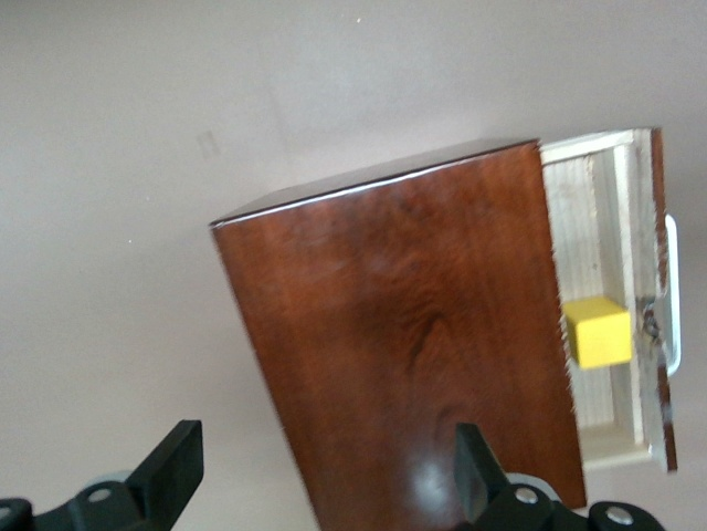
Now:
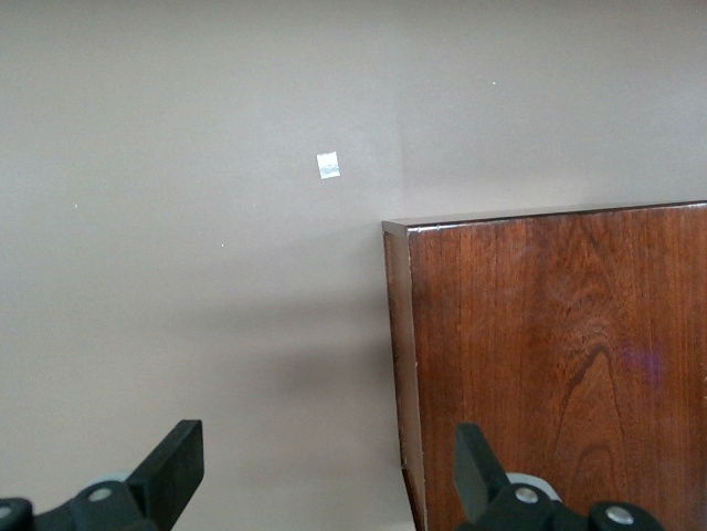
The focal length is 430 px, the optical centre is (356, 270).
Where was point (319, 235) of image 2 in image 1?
[216, 216]
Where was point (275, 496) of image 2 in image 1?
[237, 454]
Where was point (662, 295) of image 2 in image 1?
[494, 252]
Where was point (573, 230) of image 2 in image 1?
[381, 199]
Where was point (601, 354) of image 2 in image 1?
[439, 320]
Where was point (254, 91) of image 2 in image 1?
[117, 84]
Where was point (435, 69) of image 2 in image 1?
[292, 18]
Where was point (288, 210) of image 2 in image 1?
[181, 198]
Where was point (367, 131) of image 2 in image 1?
[236, 102]
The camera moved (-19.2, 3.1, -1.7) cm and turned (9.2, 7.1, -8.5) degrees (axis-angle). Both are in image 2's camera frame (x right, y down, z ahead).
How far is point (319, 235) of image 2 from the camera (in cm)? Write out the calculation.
Match in image 1: (216, 216)
Lens distortion: small
Without the rotation = (216, 216) rotated by (-9.2, -7.1, 8.5) degrees = (161, 259)
Parallax in x = 161 - 319 = -158 px
Pixels from centre = 161 - 356 = -195 px
Depth = (focal length × move right - pixels from centre × move ahead) / parallax = (430 × (-19.2) - (-195) × (-1.7)) / (-158) = (-8256 - 331.5) / (-158) = -8587.5 / (-158) = 54.4 cm
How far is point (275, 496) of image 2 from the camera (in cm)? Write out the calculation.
Match in image 1: (237, 454)
Lens distortion: small
Without the rotation = (237, 454) rotated by (-9.2, -7.1, 8.5) degrees = (128, 527)
Parallax in x = 128 - 275 = -147 px
Pixels from centre = 128 - 356 = -228 px
Depth = (focal length × move right - pixels from centre × move ahead) / parallax = (430 × (-19.2) - (-228) × (-1.7)) / (-147) = (-8256 - 387.6) / (-147) = -8643.6 / (-147) = 58.8 cm
